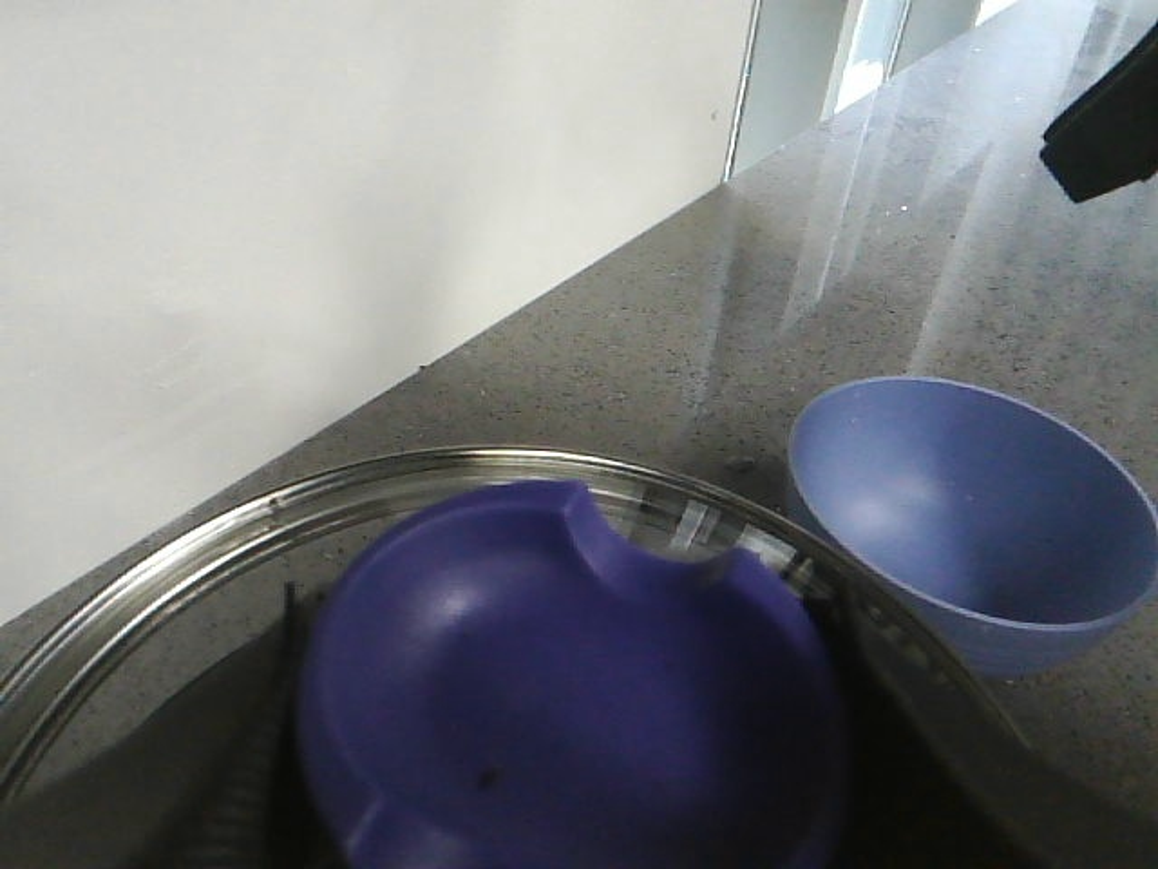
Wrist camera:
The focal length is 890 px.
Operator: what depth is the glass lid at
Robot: ~35.8 centimeters
